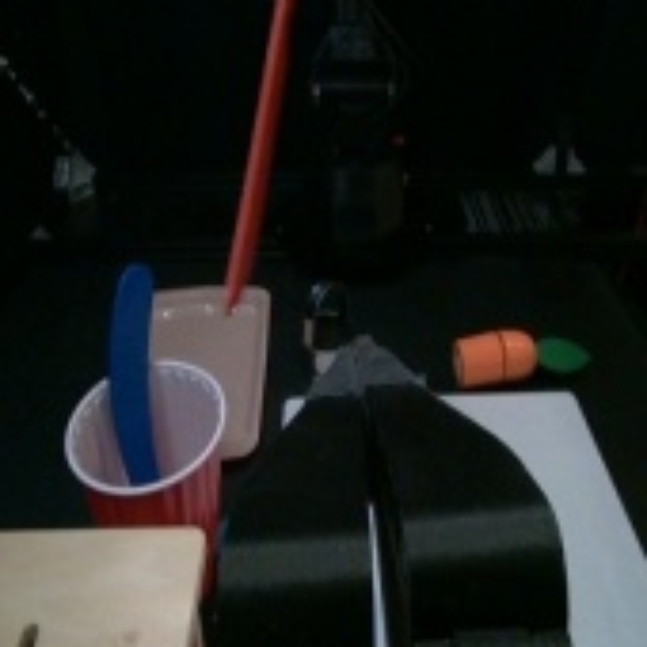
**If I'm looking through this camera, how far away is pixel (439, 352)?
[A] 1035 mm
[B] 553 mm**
B

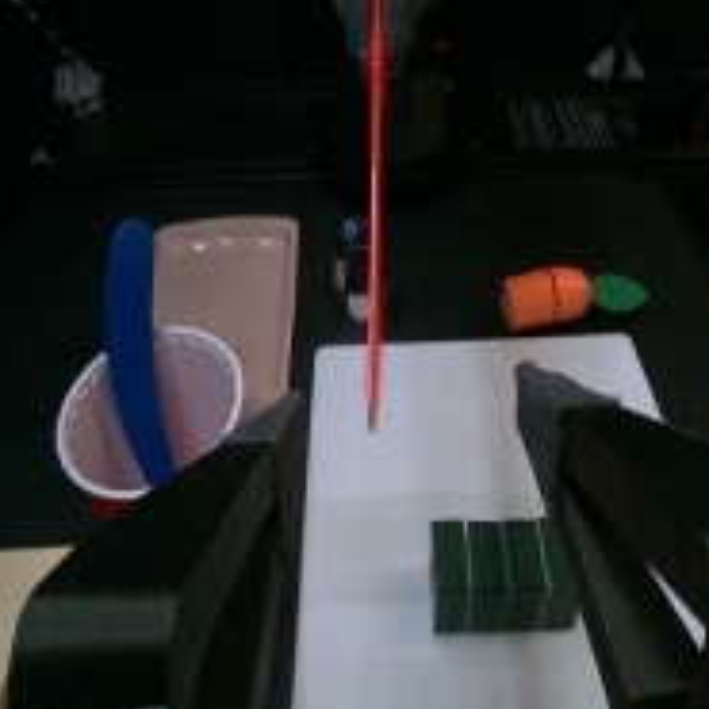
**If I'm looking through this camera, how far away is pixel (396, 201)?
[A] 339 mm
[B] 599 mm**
B

